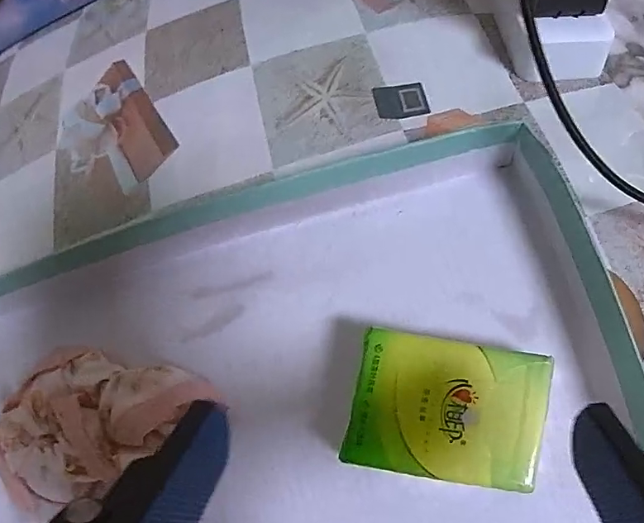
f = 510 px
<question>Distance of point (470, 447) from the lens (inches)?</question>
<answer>5.8 in</answer>
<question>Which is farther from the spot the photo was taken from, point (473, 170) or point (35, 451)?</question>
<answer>point (473, 170)</answer>
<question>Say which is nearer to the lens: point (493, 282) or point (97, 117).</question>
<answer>point (493, 282)</answer>
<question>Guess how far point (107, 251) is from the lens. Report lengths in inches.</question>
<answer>8.2 in</answer>
